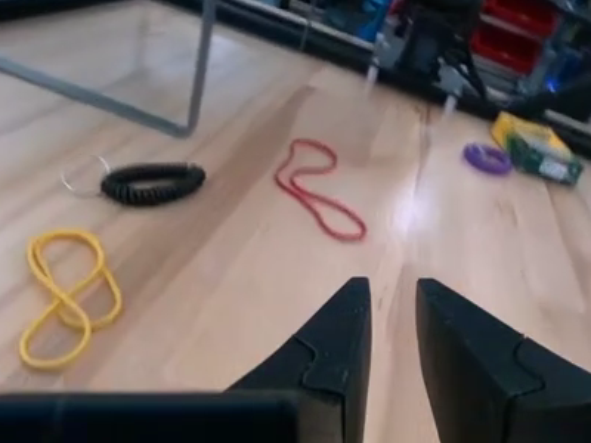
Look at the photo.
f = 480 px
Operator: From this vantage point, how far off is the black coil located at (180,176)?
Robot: The black coil located at (180,176) sits about 299mm away.
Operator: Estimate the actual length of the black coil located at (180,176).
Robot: Around 56mm long.
